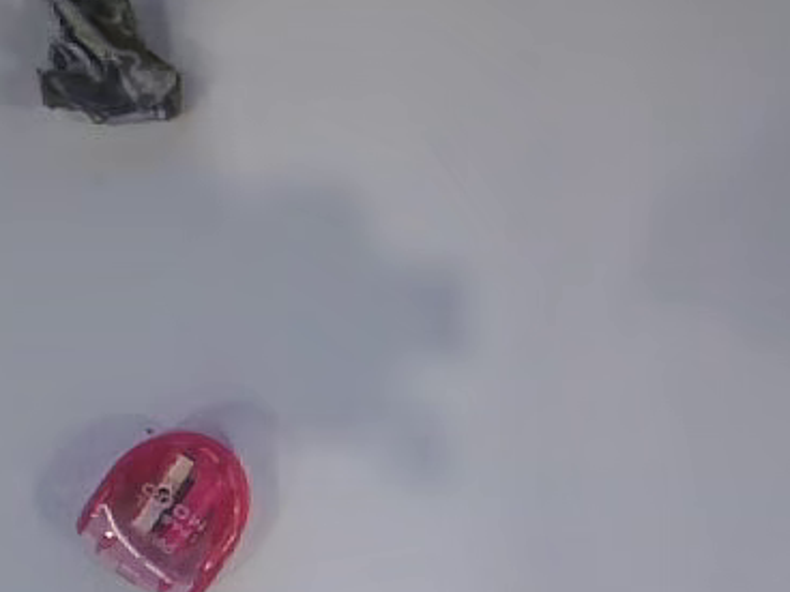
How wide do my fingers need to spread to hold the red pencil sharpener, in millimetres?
About 36mm, judging by the image.
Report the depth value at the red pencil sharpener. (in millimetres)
Roughly 257mm from the viewpoint.
